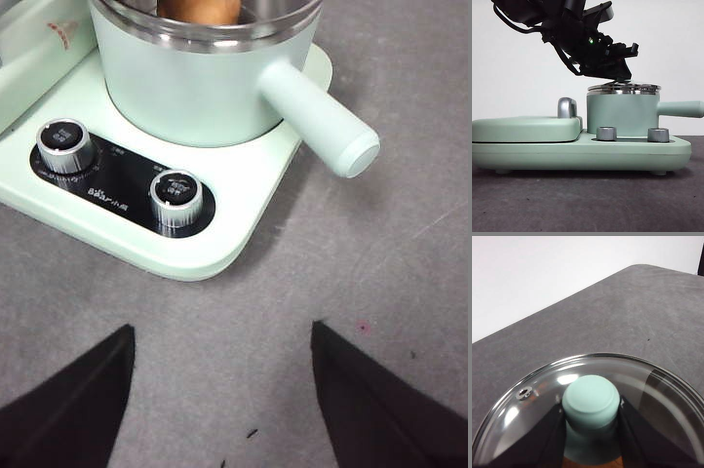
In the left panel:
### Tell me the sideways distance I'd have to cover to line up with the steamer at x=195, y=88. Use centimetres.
Roughly 1.7 cm to the left.

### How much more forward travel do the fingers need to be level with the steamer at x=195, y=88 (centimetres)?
18.3 cm more.

